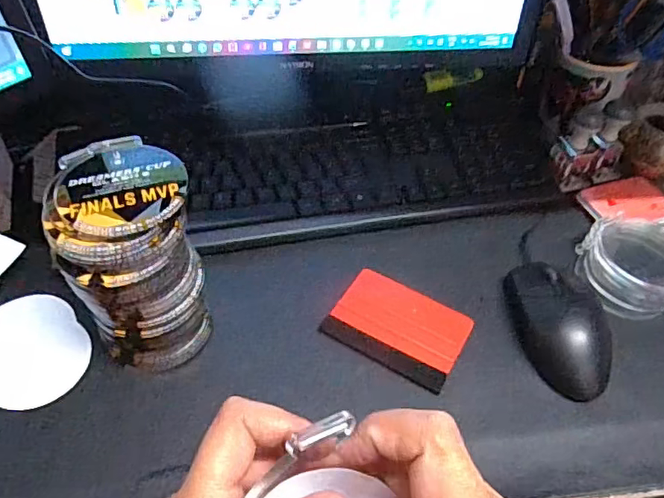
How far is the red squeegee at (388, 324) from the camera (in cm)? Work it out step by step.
Edge pixels: (340, 296), (456, 360)
True span ≈ 10.2 cm
Span in the image = √((456 − 340)² + (360 − 296)²) = 132 px
Focal length ≈ 540 px
Distance = focal length × true span / span in the image = 540 × 10.2 / 132 = 41.7 cm
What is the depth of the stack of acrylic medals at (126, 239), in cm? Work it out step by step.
Edge pixels: (103, 140), (144, 370)
True span ≈ 15.9 cm
Span in the image = √((144 − 103)² + (370 − 140)²) = 234 px
Distance = focal length × true span / span in the image = 540 × 15.9 / 234 = 36.7 cm
